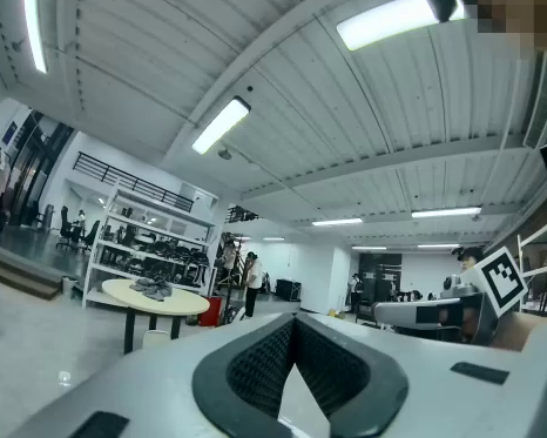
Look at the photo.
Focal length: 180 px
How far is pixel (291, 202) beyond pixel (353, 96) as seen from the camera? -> 2.79 m
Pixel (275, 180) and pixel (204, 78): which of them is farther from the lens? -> pixel (275, 180)
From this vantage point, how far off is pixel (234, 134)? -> 2.40 m
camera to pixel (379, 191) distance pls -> 2.86 m
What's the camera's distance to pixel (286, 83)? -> 1.52 m
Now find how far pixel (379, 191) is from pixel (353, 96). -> 1.95 m
